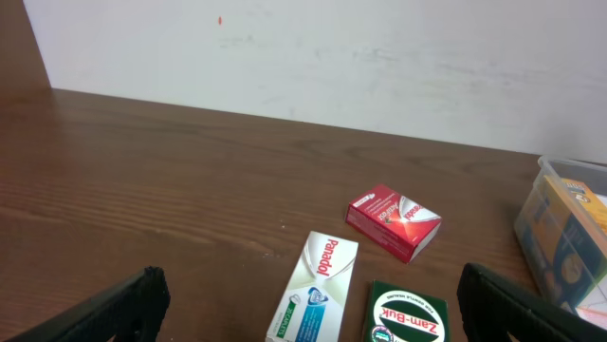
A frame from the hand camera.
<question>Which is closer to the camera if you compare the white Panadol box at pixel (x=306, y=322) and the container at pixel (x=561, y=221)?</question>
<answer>white Panadol box</answer>
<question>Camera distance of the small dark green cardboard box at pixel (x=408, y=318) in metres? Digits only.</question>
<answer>0.245</answer>
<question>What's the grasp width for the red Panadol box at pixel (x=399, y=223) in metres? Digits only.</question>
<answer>0.089</answer>
